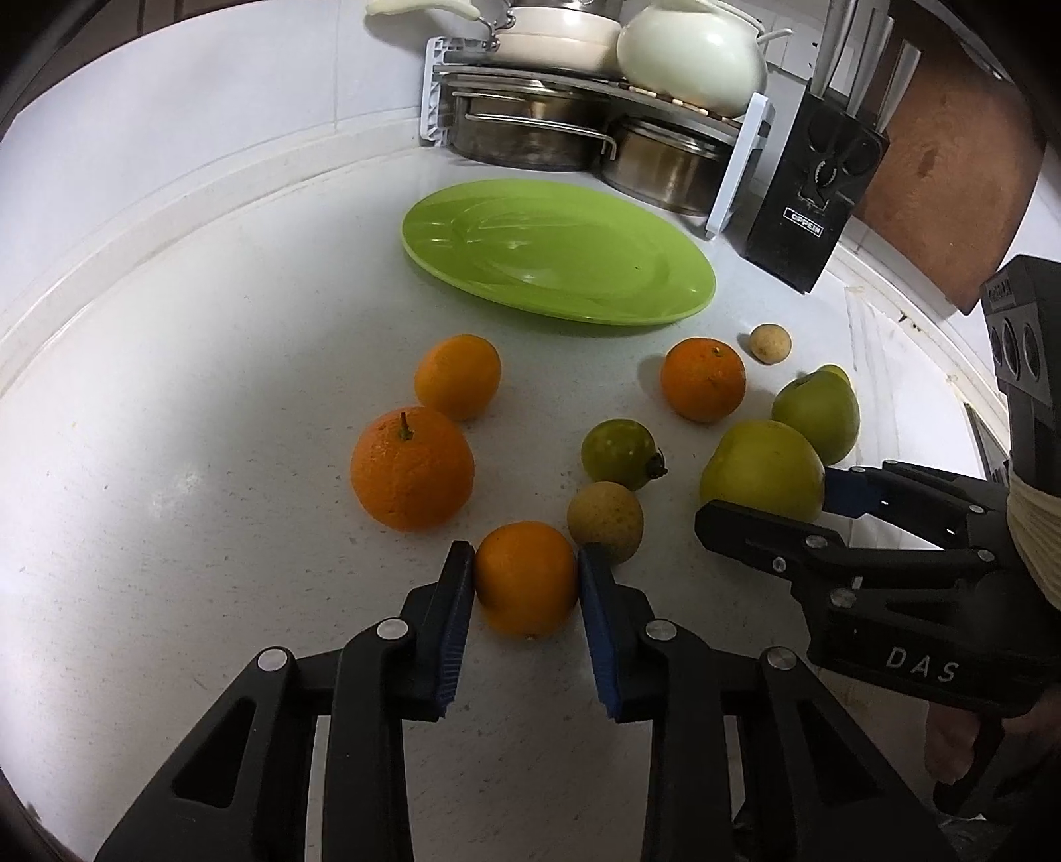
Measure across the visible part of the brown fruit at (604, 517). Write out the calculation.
Physical span ≈ 2.7 cm
Opposite edges: (571, 499), (641, 538)
Apparent span = √((641 - 571)² + (538 - 499)²) = 80 px
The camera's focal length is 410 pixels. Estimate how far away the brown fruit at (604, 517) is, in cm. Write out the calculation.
Depth = focal length × physical span / apparent span = 410 × 2.7 / 80 = 13.8 cm
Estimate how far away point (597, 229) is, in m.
0.294
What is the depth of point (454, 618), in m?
0.081
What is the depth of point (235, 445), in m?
0.145
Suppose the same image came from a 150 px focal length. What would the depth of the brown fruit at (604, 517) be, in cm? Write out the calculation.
Depth = focal length × physical span / apparent span = 150 × 2.7 / 80 = 5.1 cm
